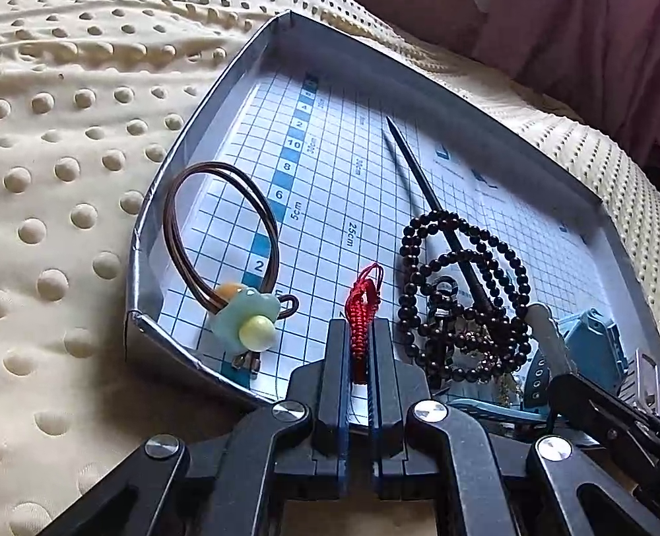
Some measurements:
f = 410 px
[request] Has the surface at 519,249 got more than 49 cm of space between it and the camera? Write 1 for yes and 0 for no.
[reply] 0
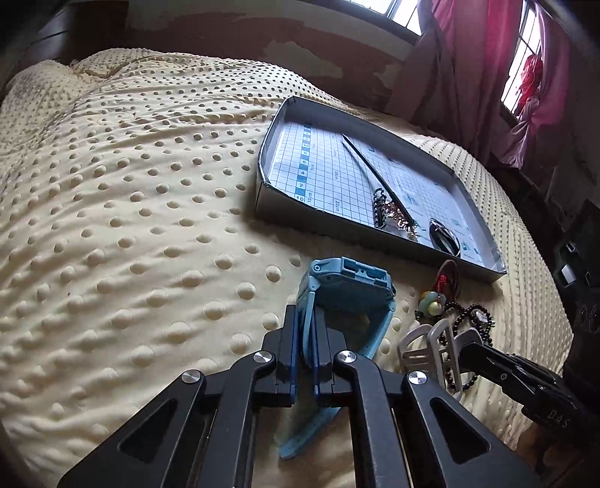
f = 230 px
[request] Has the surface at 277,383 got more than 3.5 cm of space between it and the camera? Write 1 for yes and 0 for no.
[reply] 1
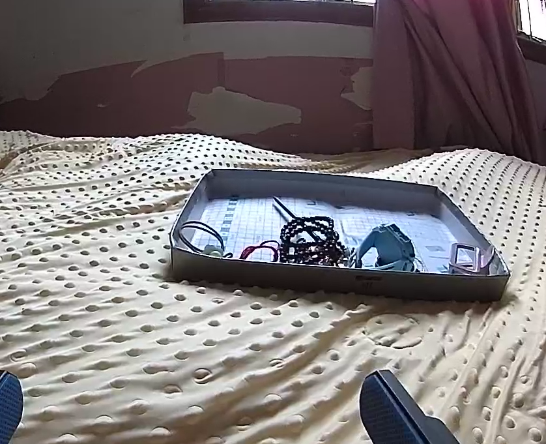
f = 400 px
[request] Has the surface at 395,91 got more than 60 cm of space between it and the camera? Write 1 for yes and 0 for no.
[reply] 1
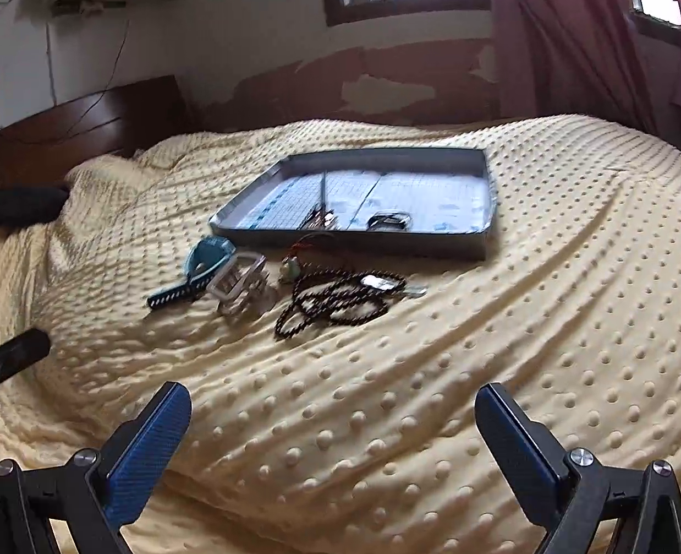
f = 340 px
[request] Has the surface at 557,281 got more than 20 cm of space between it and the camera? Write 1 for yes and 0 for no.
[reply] 1
